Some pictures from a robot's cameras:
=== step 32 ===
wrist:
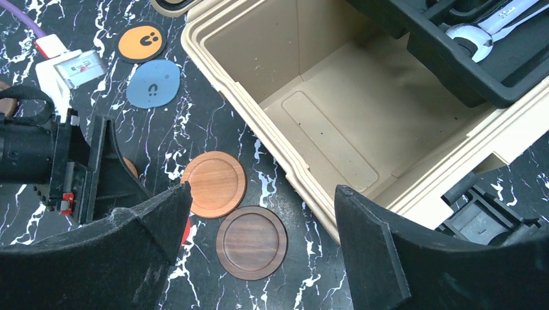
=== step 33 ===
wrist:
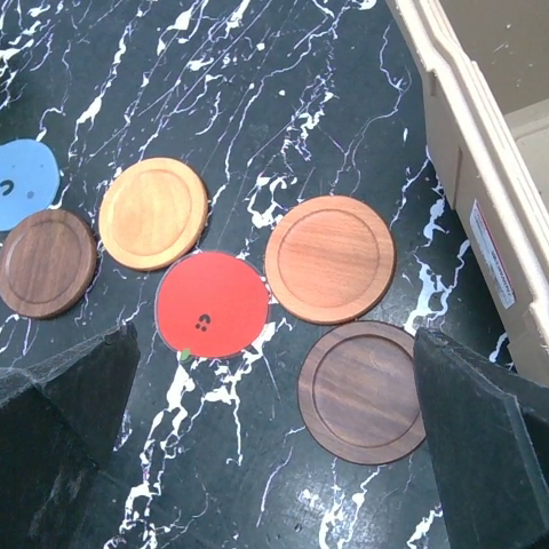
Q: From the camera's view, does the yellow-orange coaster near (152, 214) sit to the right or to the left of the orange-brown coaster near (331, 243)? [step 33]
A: left
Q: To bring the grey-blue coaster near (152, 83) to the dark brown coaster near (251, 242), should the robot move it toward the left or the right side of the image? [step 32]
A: right
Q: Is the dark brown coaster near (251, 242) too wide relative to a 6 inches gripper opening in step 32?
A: nope
